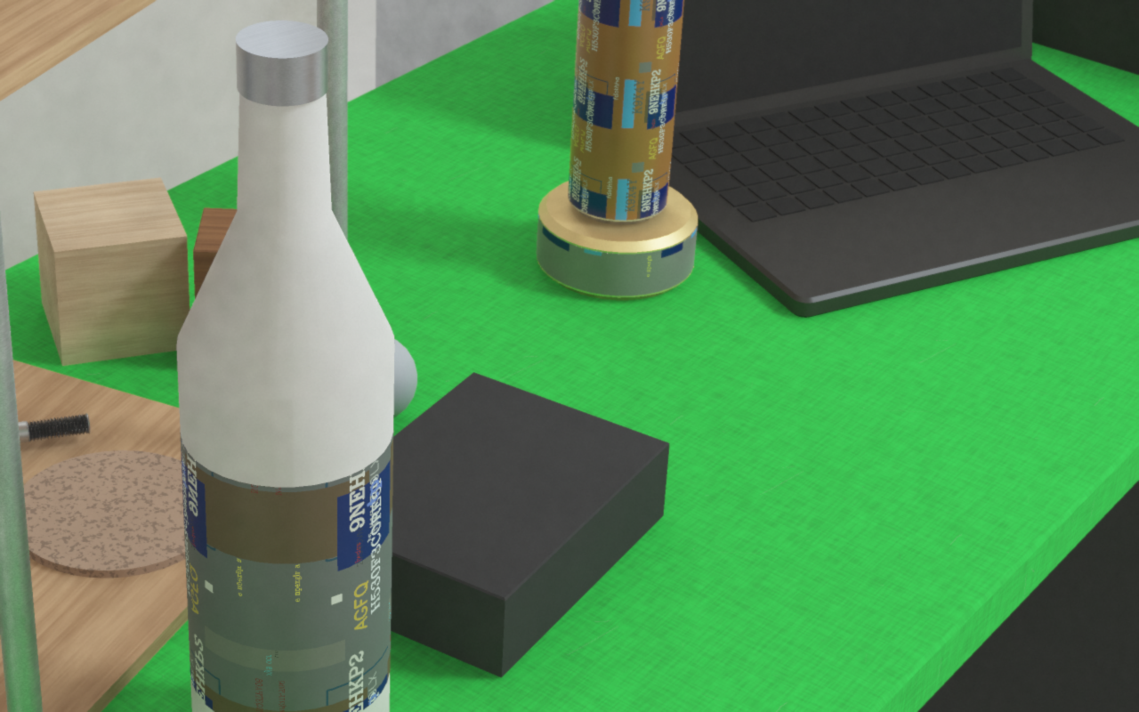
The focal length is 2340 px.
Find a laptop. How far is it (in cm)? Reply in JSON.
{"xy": [889, 146], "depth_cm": 137.6}
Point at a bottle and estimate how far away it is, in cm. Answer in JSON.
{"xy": [286, 420], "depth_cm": 79.5}
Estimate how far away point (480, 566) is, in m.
0.958
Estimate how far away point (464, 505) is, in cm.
99.4
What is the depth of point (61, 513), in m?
1.025
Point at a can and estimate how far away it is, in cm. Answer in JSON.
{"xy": [616, 249], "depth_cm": 121.2}
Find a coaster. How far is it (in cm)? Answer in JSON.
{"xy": [107, 514], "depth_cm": 102.6}
